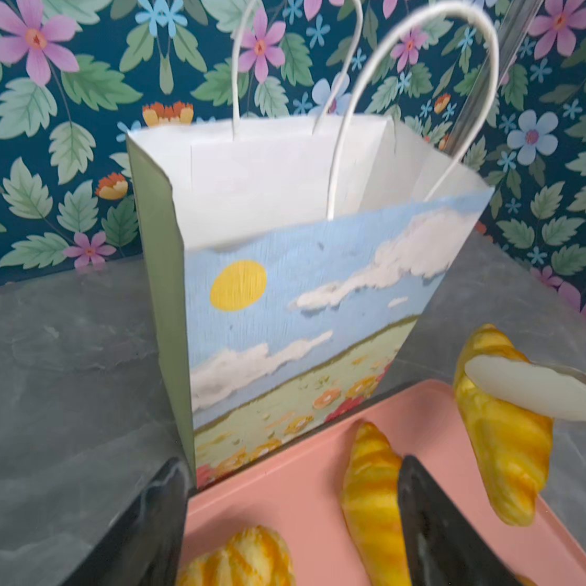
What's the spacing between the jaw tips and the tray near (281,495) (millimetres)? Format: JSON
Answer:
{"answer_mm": 275}
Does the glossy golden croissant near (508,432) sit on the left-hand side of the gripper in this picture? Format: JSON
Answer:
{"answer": false}
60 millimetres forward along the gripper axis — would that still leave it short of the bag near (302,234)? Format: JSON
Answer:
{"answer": true}
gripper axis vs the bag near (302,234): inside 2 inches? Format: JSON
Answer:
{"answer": true}
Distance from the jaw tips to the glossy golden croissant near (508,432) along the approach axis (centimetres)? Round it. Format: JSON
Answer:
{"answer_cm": 12}
